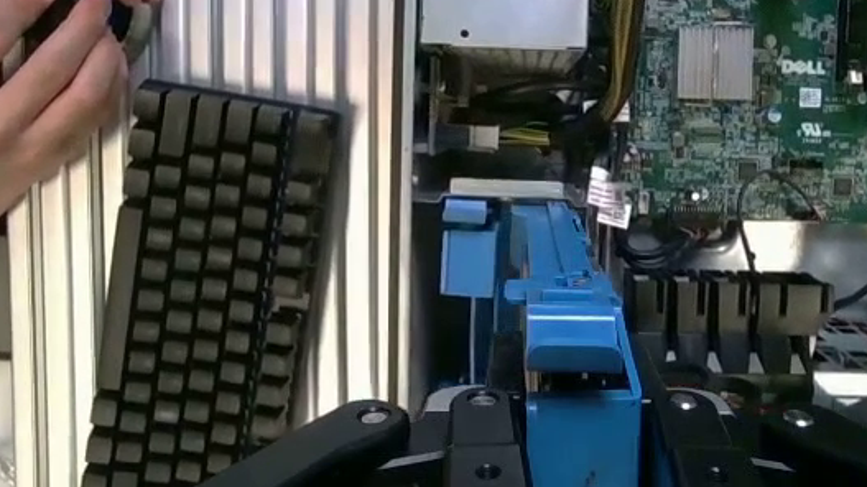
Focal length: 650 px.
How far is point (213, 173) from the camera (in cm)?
38.6
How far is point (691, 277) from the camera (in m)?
0.33
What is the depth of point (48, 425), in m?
0.43
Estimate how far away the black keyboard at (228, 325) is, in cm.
39.2
